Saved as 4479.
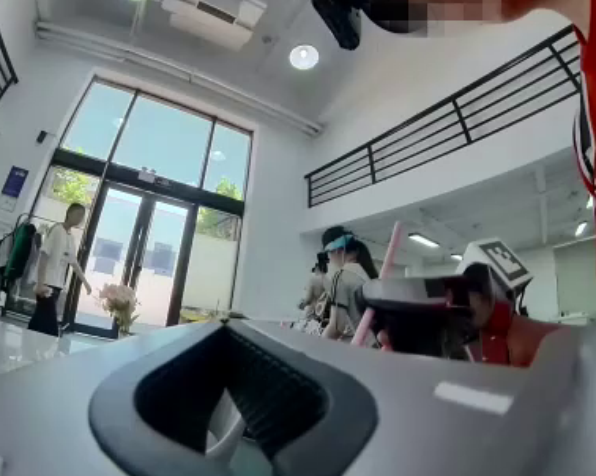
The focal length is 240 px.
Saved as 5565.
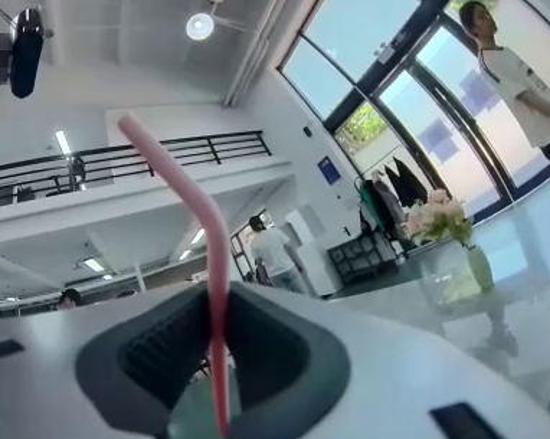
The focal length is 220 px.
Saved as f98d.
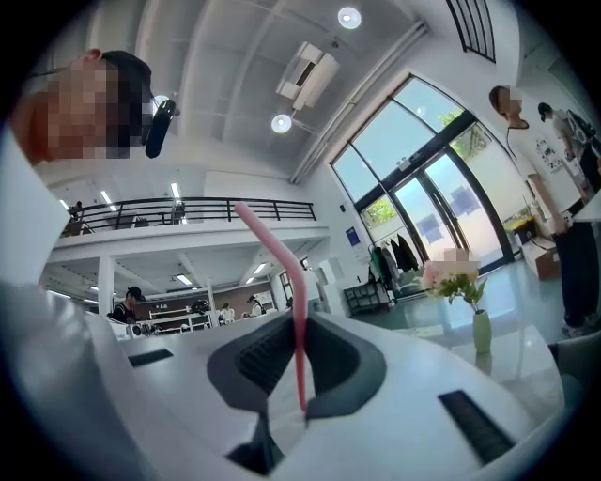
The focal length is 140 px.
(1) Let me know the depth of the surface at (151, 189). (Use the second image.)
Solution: about 2.75m
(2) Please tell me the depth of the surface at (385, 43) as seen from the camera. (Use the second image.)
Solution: about 2.58m
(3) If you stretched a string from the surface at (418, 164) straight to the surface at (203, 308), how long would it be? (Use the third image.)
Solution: about 5.04m
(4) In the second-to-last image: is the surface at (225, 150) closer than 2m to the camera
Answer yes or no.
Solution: no
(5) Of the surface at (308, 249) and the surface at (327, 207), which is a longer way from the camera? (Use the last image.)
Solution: the surface at (308, 249)
